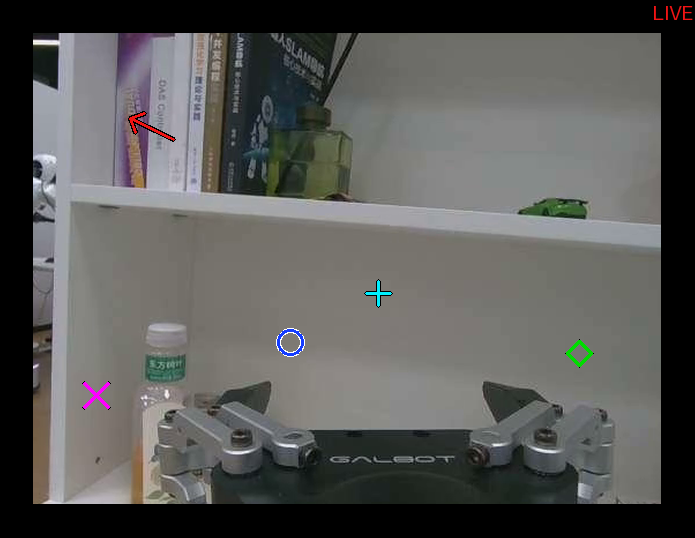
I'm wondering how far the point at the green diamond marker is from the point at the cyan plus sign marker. roughly 278 mm
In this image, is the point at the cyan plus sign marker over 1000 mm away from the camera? no
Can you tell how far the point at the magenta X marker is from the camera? roughly 517 mm
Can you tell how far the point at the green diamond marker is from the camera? roughly 588 mm
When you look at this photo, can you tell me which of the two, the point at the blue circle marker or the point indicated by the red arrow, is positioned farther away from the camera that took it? the point at the blue circle marker
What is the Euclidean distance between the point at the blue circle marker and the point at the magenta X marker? roughly 259 mm
